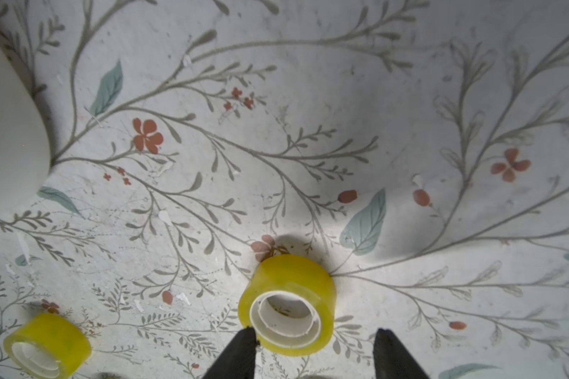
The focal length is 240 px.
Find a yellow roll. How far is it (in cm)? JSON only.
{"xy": [293, 317], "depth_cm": 14.4}
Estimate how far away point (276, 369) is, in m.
0.167
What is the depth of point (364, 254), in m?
0.120
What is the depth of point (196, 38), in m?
0.093
